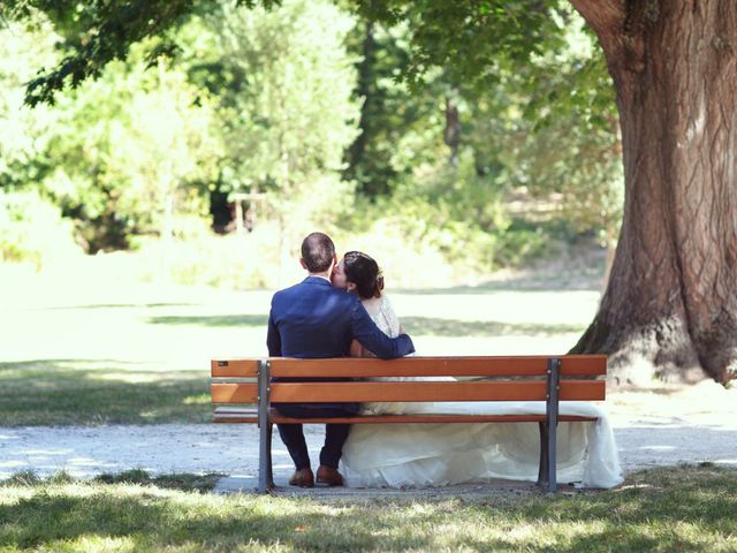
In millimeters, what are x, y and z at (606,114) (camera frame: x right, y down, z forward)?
(4807, -3271, 55125)

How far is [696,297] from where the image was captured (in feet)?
85.7

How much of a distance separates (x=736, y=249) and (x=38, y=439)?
7936mm

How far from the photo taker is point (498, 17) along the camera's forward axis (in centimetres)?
3441

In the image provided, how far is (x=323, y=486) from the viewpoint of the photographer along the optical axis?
15.6 m

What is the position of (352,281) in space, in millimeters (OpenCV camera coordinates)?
(-90, 30, 15828)

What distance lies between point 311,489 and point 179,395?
13449 millimetres

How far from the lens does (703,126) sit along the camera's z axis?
2566 cm

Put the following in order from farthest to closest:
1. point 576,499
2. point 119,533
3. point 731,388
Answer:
point 731,388 → point 576,499 → point 119,533

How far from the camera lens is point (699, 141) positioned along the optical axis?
25687mm

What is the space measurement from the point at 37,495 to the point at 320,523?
2.05 m

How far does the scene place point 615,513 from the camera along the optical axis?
12977 mm

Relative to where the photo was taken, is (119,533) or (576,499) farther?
(576,499)

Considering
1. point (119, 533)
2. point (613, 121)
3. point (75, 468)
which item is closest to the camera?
point (119, 533)

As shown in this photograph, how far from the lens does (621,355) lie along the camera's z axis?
26.5 m

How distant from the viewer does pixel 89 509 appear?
42.8 feet

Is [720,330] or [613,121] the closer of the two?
[720,330]

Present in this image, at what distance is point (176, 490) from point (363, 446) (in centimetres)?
131

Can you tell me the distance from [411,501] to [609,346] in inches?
510

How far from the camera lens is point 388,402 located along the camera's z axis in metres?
15.4

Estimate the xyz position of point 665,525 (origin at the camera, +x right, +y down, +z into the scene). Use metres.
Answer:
(1.33, 1.12, 12.20)

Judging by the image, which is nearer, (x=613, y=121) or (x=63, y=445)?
(x=63, y=445)

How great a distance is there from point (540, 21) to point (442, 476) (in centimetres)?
2002
